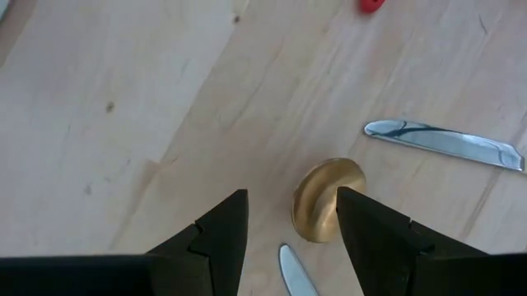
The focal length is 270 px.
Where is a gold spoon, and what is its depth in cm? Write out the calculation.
Pixel: (327, 200)
Opposite edges: (301, 236), (350, 159)
Apparent size = √((350 - 301)² + (236 - 159)²) = 91 px
Actual size ≈ 4.9 cm
Depth = focal length · actual size / apparent size = 270 · 4.9 / 91 = 14.5 cm
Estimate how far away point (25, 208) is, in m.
0.141
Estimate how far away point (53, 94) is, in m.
0.140
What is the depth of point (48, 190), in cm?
14.2
